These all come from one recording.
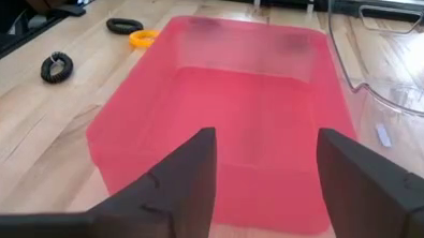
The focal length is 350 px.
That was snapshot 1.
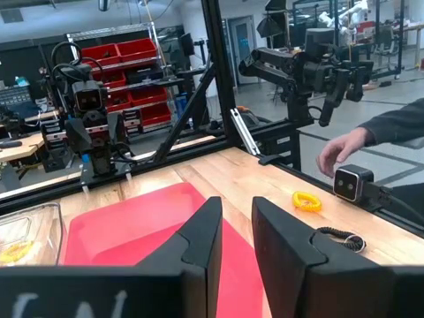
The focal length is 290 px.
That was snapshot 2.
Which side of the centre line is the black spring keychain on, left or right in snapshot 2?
right

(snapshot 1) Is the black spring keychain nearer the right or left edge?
left

